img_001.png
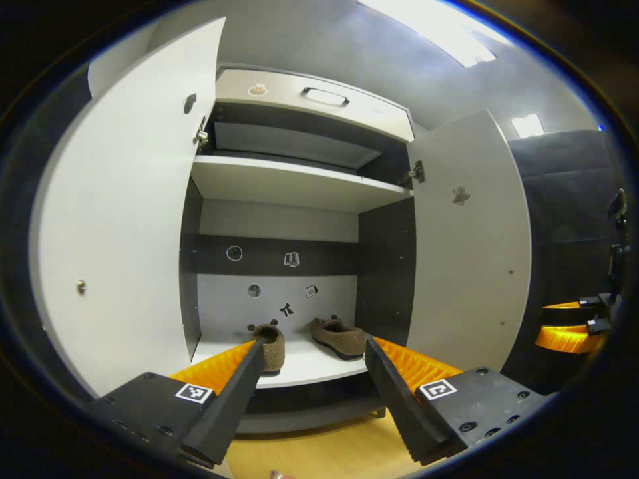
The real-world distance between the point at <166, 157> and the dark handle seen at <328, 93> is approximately 0.405 m.
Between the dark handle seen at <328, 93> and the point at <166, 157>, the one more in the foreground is the point at <166, 157>.
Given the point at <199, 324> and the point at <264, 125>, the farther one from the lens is the point at <199, 324>.
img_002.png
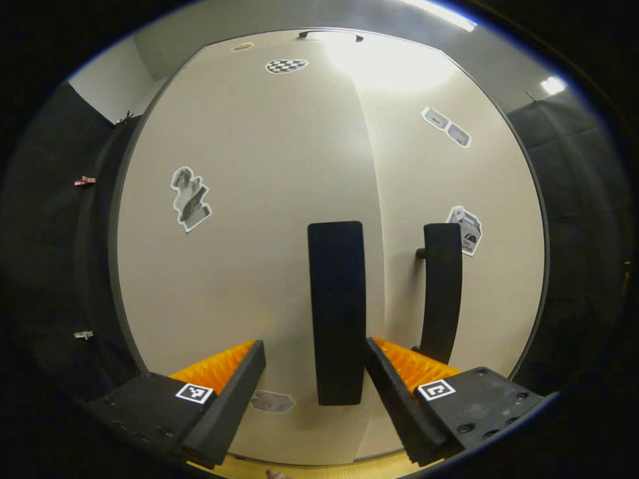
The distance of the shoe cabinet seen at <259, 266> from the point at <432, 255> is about 0.115 m.
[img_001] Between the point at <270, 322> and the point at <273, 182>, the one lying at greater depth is the point at <270, 322>.
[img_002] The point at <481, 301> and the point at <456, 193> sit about 0.116 m from each other.
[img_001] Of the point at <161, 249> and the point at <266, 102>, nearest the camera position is the point at <161, 249>.
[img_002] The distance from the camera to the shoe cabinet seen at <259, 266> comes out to 0.148 m.
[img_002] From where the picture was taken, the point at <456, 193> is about 0.157 m away.
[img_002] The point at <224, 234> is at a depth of 0.151 m.
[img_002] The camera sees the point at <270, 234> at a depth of 0.150 m.
